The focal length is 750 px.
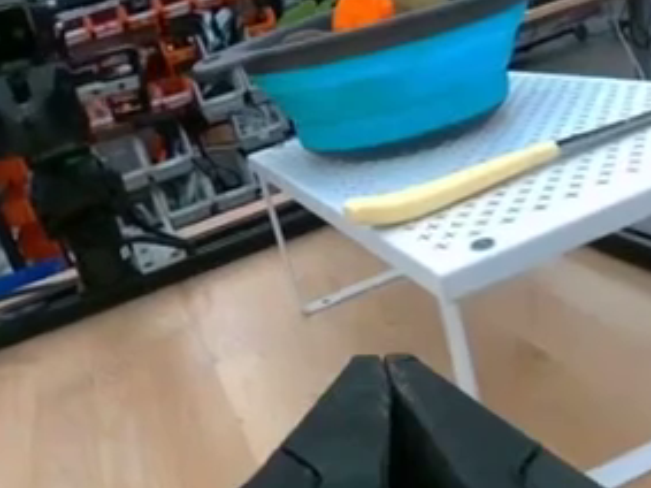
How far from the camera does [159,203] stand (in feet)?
7.796

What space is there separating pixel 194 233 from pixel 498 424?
794 millimetres

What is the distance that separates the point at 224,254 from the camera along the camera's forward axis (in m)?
0.778

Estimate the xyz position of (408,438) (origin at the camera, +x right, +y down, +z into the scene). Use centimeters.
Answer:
(0.9, 2.2, 8.3)

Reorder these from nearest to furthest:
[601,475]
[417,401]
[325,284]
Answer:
[417,401] → [601,475] → [325,284]

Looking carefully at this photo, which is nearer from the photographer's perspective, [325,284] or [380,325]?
[380,325]

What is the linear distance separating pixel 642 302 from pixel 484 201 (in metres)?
0.206

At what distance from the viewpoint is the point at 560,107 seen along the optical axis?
46.0cm

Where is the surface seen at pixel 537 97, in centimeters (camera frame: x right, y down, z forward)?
(14.0, -9.7, 50.0)

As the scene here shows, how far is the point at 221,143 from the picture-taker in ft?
8.094

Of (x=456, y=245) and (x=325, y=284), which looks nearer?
(x=456, y=245)

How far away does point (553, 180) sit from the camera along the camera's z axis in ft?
1.148

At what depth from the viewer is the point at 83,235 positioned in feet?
2.404

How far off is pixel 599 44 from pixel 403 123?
425.0 cm

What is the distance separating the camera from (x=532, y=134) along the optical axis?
42.4cm

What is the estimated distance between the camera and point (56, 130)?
21.16 inches

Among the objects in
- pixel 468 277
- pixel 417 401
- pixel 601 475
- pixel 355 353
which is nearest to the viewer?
pixel 417 401

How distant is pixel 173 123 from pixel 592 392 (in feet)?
6.965

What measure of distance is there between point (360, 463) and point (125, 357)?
591 millimetres

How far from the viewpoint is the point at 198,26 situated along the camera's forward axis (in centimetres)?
232.4

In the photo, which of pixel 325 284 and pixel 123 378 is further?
pixel 325 284

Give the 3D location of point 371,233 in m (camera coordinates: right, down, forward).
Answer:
(0.021, -0.005, 0.352)

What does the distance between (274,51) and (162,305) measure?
1.216ft
